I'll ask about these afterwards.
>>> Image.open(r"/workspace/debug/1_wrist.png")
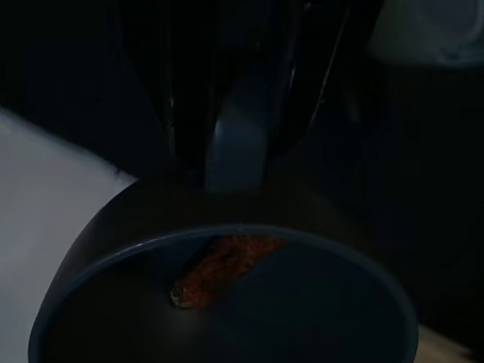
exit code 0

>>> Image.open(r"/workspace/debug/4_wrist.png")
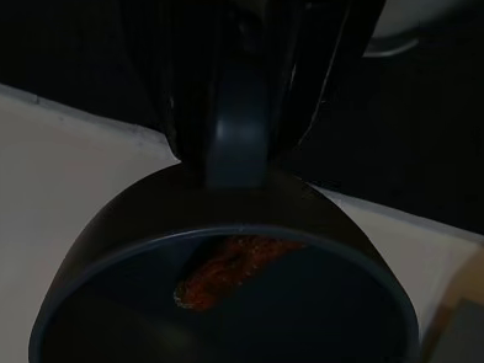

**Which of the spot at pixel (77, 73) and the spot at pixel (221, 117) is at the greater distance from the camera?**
The spot at pixel (77, 73)

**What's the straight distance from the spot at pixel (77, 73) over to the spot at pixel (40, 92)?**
Around 0.043 m

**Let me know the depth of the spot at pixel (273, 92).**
Around 0.078 m

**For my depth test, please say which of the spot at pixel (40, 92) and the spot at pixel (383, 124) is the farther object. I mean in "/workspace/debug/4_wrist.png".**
The spot at pixel (383, 124)

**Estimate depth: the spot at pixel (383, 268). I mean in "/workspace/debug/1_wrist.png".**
Around 0.095 m

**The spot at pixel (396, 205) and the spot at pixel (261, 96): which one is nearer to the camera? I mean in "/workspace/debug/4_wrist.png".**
The spot at pixel (261, 96)

